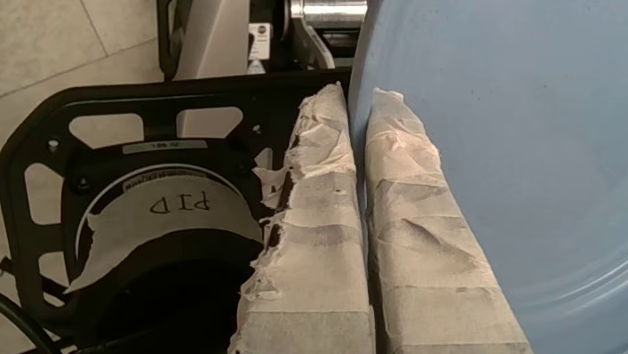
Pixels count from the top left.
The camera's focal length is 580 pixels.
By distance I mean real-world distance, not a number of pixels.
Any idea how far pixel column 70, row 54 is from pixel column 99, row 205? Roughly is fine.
About 87 cm apart.
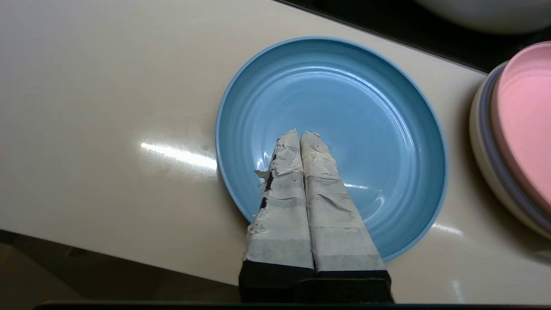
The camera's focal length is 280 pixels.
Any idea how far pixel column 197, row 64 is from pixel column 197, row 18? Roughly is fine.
About 5 cm apart.
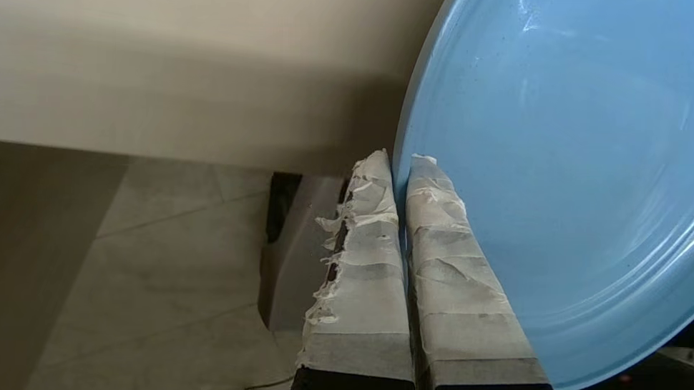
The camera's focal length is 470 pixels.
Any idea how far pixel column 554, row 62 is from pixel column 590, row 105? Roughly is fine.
About 3 cm apart.
